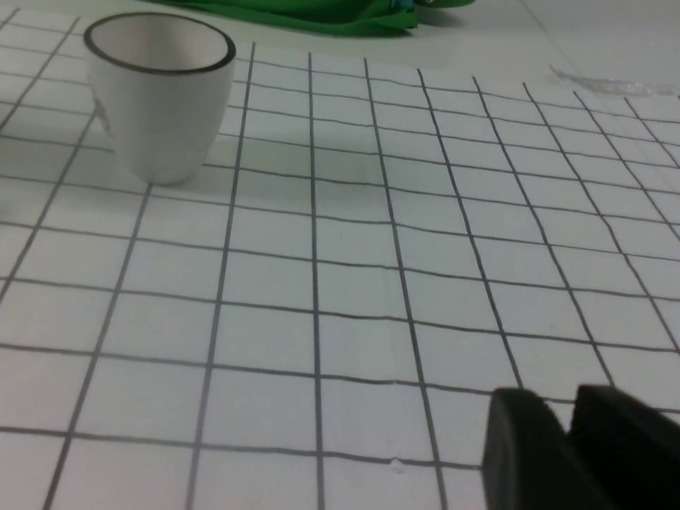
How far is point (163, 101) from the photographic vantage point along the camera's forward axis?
12.58 inches

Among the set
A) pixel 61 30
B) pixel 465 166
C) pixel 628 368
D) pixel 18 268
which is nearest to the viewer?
pixel 18 268

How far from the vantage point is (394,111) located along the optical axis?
0.501 meters

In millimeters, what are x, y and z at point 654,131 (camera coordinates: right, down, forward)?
(269, -106, 562)

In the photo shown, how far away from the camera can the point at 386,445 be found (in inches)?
10.46

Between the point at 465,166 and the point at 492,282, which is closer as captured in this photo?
the point at 492,282

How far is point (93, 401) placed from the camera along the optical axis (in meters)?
0.255

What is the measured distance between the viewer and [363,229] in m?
0.378

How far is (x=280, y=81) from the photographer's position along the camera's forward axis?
50.5 cm

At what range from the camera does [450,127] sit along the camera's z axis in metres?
0.498

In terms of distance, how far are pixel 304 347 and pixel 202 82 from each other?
14.2 centimetres

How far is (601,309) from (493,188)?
0.116 metres

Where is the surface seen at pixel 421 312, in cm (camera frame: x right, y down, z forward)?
(4.2, 3.0, 33.2)

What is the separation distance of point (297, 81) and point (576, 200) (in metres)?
0.229

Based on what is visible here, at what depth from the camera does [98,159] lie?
0.382 meters

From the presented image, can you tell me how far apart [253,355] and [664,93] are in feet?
1.742

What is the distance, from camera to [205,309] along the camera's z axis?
30.5cm

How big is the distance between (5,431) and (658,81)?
0.656 m

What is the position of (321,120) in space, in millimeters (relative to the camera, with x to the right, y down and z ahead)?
(-13, -98, 470)

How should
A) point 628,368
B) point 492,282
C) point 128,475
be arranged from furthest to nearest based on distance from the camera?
point 492,282, point 628,368, point 128,475

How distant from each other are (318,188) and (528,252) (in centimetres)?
13.3

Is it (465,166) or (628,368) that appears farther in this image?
(465,166)

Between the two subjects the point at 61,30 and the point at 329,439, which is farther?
the point at 61,30
